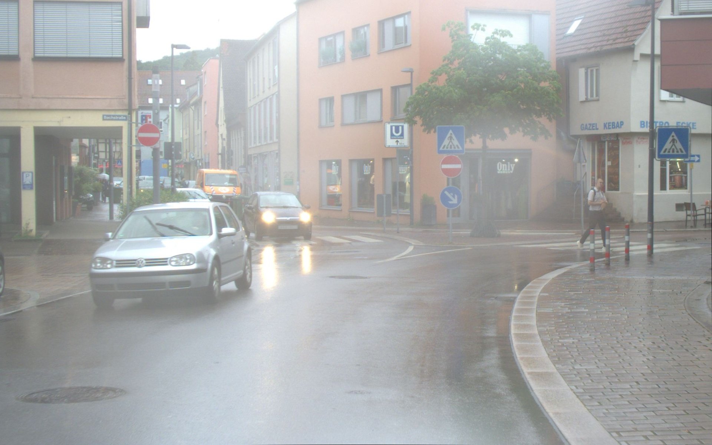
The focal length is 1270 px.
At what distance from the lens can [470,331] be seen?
109 ft

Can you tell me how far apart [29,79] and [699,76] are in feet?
63.1

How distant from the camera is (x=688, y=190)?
162 feet

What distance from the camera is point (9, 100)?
3408 cm

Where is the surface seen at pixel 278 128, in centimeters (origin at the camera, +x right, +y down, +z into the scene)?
(-439, -514, 7387)

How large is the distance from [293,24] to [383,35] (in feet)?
45.8

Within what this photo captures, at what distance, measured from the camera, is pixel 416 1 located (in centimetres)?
5028

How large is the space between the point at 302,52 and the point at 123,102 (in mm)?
32756

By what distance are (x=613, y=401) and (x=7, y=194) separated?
34614mm

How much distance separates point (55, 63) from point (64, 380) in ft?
81.9

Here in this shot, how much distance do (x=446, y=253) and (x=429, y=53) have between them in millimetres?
17487

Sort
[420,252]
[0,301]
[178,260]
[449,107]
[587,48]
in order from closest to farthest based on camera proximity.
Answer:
[178,260], [0,301], [420,252], [449,107], [587,48]

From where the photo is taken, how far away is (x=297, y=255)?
37.6 meters

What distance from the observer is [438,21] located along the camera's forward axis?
49.1 meters

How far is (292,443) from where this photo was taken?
7995 mm

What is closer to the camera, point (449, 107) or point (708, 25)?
point (708, 25)

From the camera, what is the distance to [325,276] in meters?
22.7

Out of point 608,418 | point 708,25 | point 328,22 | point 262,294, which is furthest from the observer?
point 328,22

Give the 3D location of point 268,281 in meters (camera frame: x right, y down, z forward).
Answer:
(-1.47, 1.09, 21.83)

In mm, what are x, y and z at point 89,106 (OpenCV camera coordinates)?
(-7148, -3006, 34434)

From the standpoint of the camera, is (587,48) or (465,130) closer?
(465,130)

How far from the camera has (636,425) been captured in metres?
8.48

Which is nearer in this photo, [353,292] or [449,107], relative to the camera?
[353,292]
